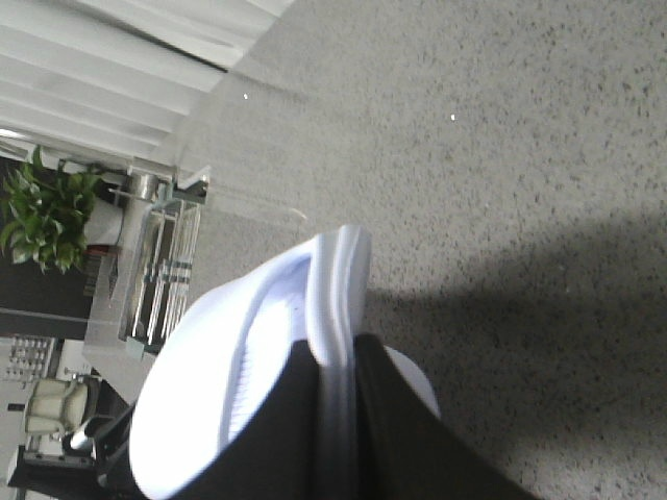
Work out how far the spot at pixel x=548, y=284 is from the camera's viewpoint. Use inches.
10 inches
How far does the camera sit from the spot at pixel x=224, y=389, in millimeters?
173 millimeters
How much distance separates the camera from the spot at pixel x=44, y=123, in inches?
50 inches
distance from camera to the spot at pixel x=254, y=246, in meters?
0.63 meters
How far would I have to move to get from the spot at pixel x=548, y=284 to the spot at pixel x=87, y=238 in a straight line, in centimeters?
152 centimeters
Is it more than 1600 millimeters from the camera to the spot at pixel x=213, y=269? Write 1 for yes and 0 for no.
0
